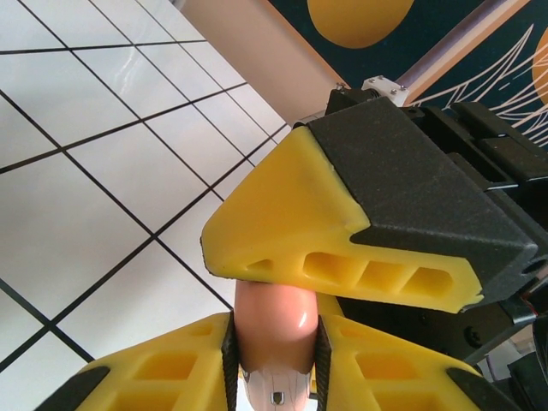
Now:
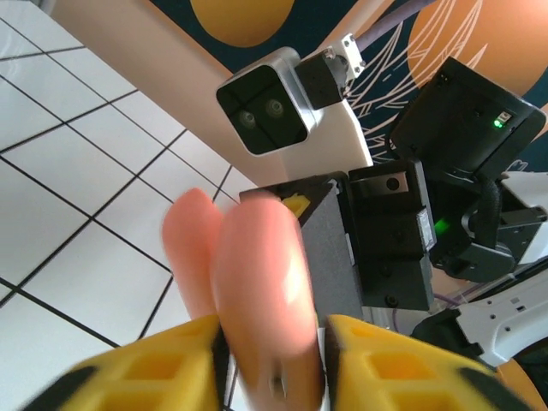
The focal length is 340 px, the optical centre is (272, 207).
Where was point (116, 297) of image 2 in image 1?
hidden
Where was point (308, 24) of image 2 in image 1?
[424, 27]
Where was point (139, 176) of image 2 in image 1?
[248, 159]
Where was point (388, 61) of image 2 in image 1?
[508, 68]
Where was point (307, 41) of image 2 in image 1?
[420, 44]
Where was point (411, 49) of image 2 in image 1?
[538, 56]
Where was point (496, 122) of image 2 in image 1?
out of view
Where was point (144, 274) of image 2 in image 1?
hidden
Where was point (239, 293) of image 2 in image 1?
moved
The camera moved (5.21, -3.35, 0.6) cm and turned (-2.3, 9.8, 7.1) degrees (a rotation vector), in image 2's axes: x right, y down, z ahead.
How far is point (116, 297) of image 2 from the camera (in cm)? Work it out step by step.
In image 1: hidden, so can't triangulate
Depth ≈ 30.0 cm
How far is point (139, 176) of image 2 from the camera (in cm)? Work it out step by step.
In image 1: (248, 159)
Lens distortion: small
With the camera's turn undone = (248, 159) rotated by (2.3, -9.8, -7.1) degrees = (181, 151)
Disparity in x = 181 - 139 = 42 px
Pixels from centre = 181 - 272 = -91 px
Depth = (focal length · move right - pixels from centre · move ahead) / disparity = (340 · 5.21 - (-91) · 0.6) / 42 = (1771.4 - (-54.6)) / 42 = 1826 / 42 = 43.5 cm
